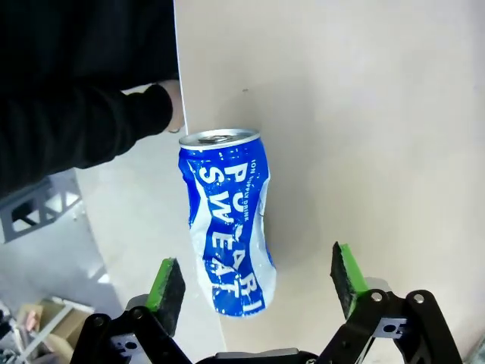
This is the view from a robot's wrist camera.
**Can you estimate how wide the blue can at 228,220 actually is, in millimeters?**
48 mm

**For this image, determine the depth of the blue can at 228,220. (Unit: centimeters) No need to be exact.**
17 cm

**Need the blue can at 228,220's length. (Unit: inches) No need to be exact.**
5 in

